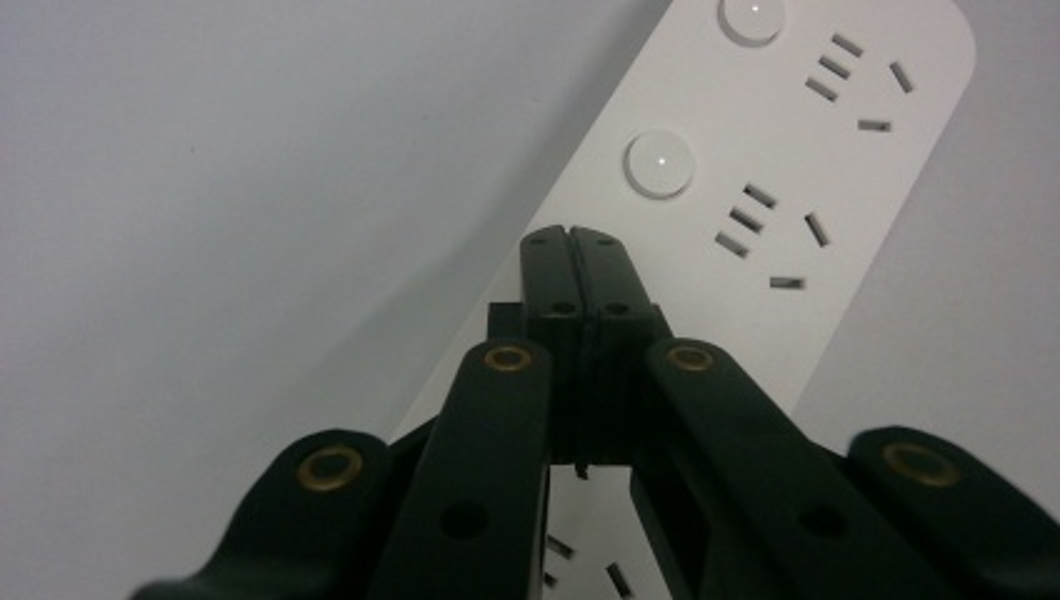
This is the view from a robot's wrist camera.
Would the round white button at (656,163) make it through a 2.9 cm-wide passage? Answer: yes
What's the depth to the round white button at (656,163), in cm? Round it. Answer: 12 cm
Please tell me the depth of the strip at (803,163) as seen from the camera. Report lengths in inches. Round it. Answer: 5 in
